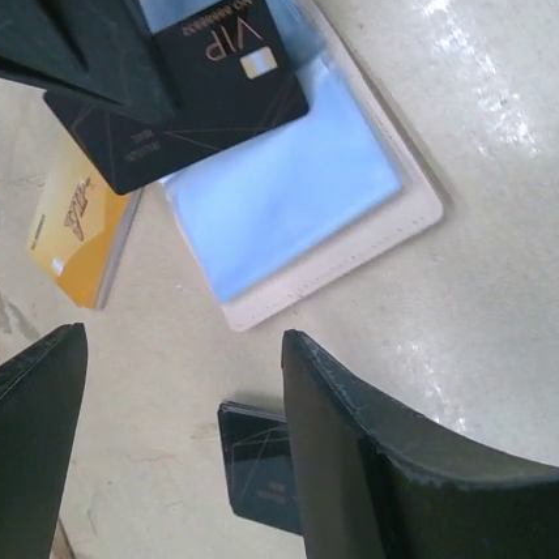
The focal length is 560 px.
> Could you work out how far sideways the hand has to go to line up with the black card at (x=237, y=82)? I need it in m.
right by 0.017 m
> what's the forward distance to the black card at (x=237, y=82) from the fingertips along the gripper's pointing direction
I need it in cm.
9.9 cm
